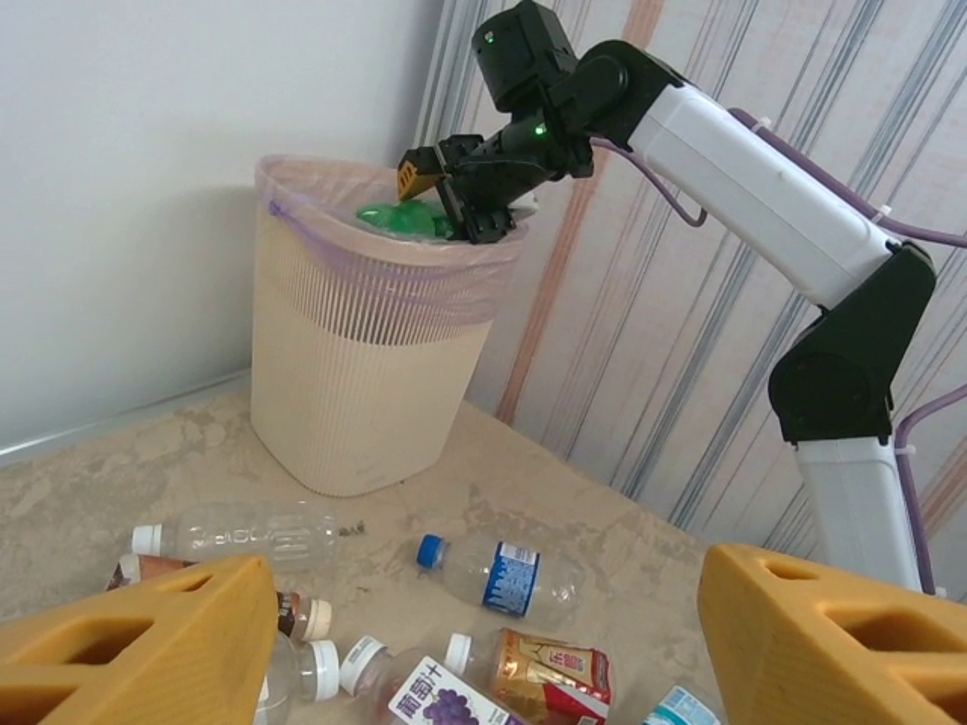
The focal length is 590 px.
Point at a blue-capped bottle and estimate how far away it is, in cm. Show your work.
Position in the image: (505, 577)
Opposite edges: (418, 557), (577, 598)
Size in pixels = sqrt((577 - 418)**2 + (598 - 557)**2) = 164 px
Real size ~ 15.4 cm
Depth = focal length * real size / size in pixels = 590 * 15.4 / 164 = 55.4 cm
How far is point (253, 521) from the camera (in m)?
0.516
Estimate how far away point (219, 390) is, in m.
0.768
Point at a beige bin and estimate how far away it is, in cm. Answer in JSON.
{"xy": [370, 331], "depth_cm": 52.6}
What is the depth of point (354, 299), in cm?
51.0
